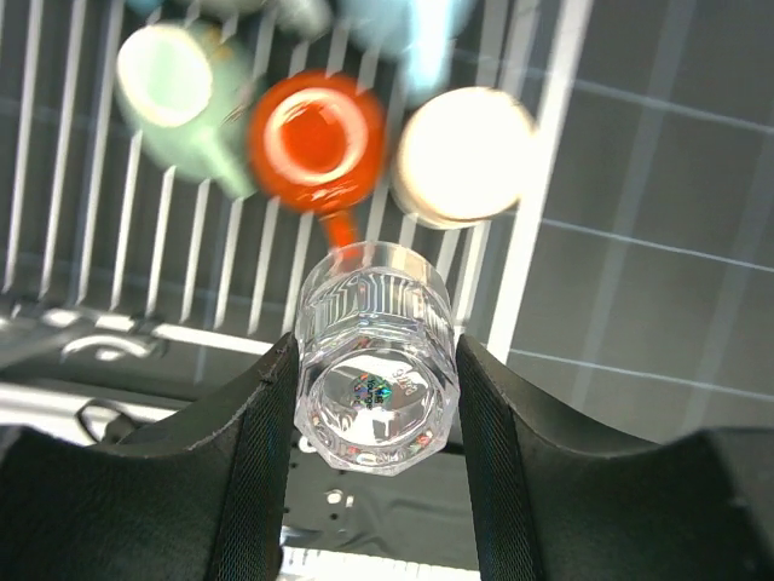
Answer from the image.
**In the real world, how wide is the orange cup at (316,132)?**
7.8 cm

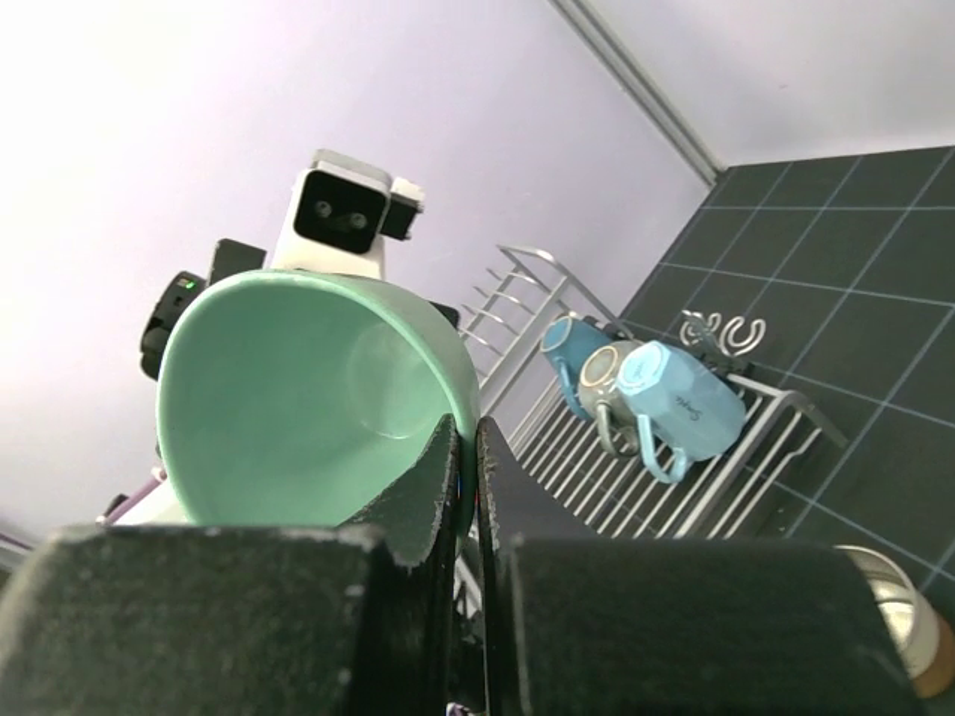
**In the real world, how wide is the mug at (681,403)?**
12.2 cm

